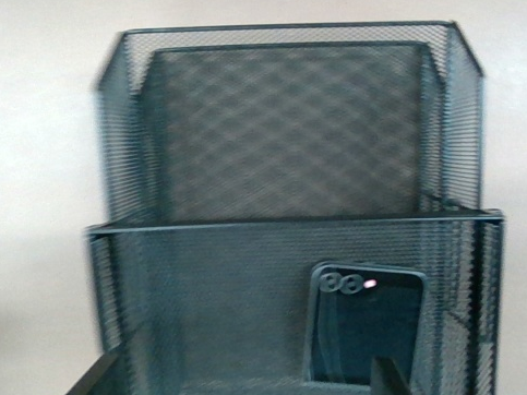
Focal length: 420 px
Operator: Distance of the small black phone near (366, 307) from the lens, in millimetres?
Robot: 269 millimetres
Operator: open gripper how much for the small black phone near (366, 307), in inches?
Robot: 2.8 inches
